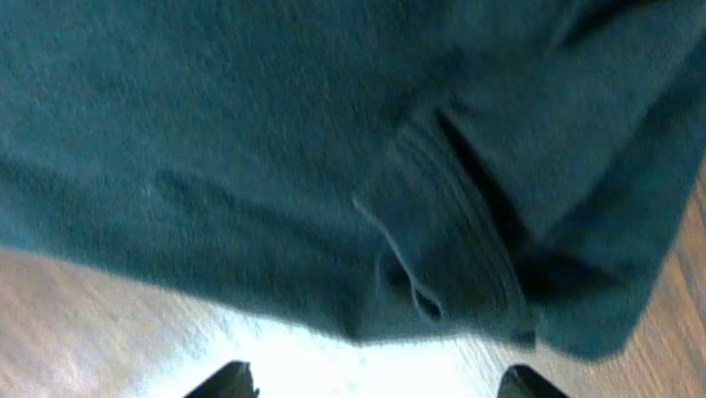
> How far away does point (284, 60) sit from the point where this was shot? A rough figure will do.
~166 mm
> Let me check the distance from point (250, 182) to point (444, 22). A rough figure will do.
~86 mm
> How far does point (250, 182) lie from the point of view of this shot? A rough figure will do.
~181 mm
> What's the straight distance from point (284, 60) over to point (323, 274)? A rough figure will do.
~79 mm
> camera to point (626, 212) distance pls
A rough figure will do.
~168 mm
